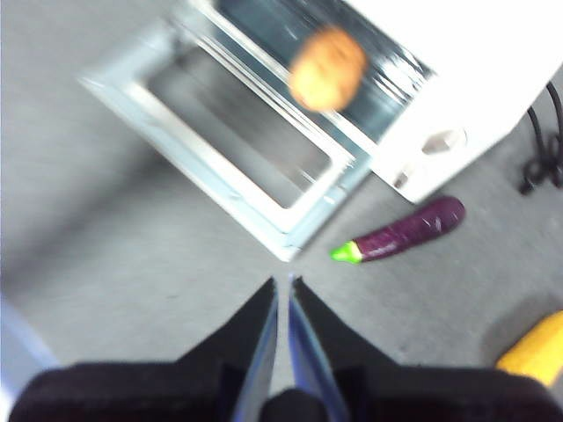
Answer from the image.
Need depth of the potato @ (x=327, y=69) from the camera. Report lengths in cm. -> 37.6 centimeters
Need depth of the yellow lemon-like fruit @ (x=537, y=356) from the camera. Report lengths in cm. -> 41.1 centimeters
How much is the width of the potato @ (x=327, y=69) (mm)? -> 68 millimeters
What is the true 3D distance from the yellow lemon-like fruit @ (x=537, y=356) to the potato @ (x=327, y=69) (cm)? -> 36.1 centimeters
